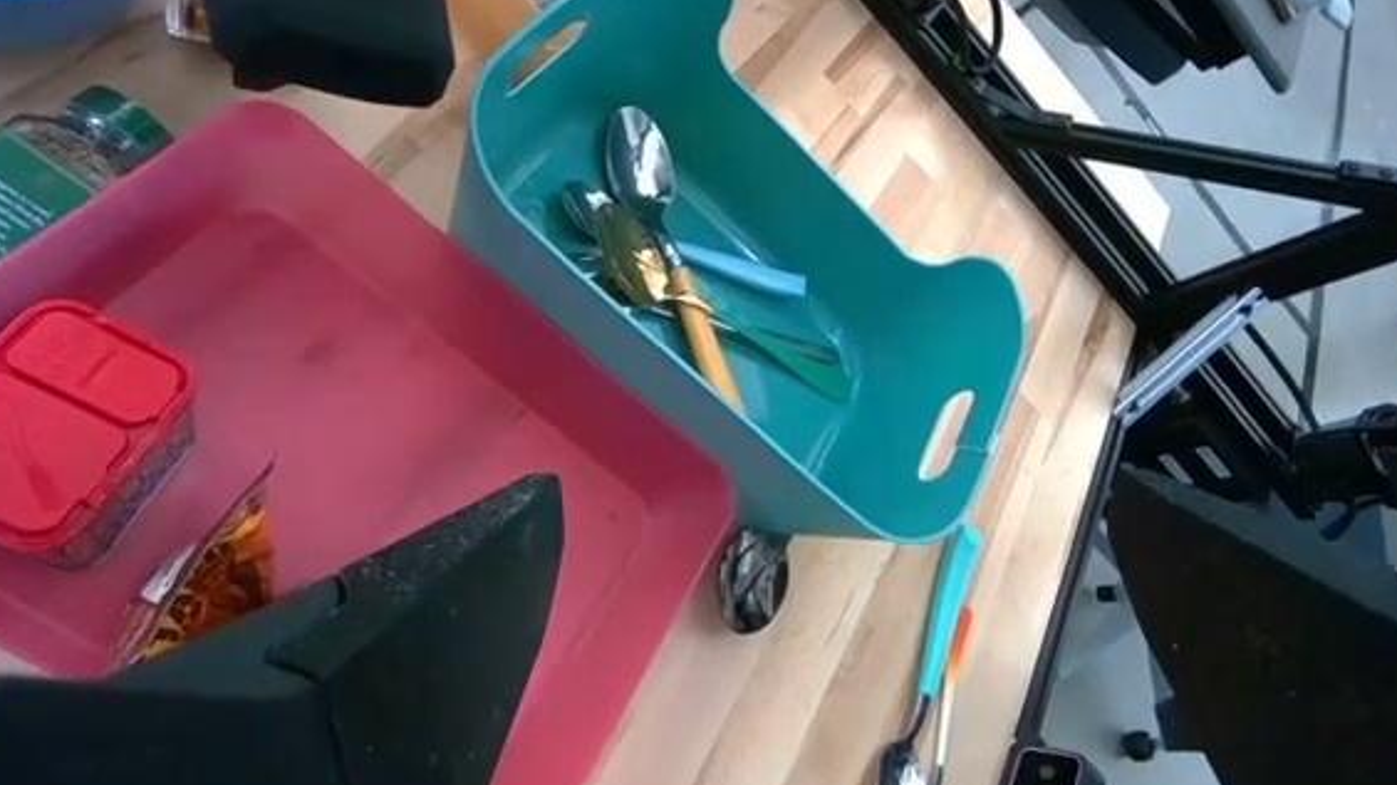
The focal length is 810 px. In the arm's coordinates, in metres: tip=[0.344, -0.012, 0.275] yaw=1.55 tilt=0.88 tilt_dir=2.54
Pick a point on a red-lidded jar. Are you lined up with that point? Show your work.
Red-lidded jar: pixel (80, 392)
Going straight down, the gripper lands at: (410, 607)
Error right in the picture ≈ -0.112 m
Error up in the picture ≈ 0.051 m
Picture right, in the arm's axes = (cos(yaw), sin(yaw)) = (cos(1.55), sin(1.55)) = (0.021, 1.000)
Picture up, in the arm's axes = (-sin(yaw), cos(yaw)) = (-1.000, 0.021)
Move = error right × picture right + error up × picture up = -0.112 × (0.021, 1.000) + 0.051 × (-1.000, 0.021) = (-0.053, -0.111) m
Goal = tip + move = (0.344, -0.012) + (-0.053, -0.111) = (0.291, -0.123) m
Length of the move = √((-0.053)² + (-0.111)²) = 0.123 m
Lined up (within 0.02 m)? 0.123 ≥ 0.02, so no
